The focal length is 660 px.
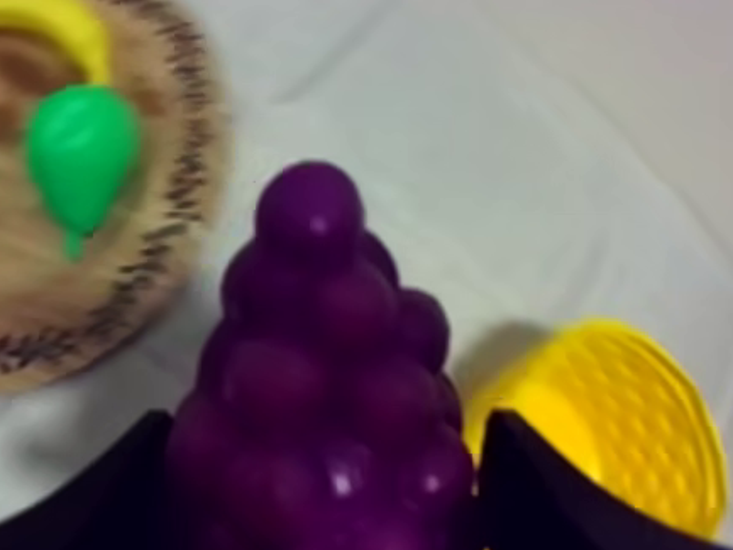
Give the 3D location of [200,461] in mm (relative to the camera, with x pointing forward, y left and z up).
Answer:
(99, 26, -29)

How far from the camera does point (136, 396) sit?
0.345m

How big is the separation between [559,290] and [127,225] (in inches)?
11.44

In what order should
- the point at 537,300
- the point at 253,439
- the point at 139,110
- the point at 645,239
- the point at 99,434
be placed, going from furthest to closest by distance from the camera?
the point at 645,239
the point at 537,300
the point at 139,110
the point at 99,434
the point at 253,439

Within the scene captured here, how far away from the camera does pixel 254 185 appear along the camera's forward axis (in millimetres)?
395

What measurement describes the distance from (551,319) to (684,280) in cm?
14.7

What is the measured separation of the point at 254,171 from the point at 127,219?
0.274 feet

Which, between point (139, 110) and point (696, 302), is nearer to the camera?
point (139, 110)

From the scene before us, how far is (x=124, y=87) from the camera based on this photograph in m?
0.373

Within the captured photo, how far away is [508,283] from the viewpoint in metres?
0.440

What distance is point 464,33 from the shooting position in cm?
47.7

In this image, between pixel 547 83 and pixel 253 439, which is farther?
pixel 547 83

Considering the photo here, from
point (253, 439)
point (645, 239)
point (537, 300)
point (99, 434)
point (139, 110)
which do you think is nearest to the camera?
point (253, 439)

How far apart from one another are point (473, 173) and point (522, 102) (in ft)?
0.264

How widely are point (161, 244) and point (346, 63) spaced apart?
180 millimetres

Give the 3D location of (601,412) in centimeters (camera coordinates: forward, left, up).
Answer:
(42.6, -16.2, -9.4)

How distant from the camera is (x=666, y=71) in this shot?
45.2cm

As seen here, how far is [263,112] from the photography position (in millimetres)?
410

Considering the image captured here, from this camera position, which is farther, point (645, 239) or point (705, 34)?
point (645, 239)

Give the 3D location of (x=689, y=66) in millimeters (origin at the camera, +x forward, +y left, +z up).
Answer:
(437, -244, 158)

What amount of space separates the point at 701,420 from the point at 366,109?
0.985 ft

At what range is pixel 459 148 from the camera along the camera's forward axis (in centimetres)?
45.2

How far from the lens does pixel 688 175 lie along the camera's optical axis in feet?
1.634
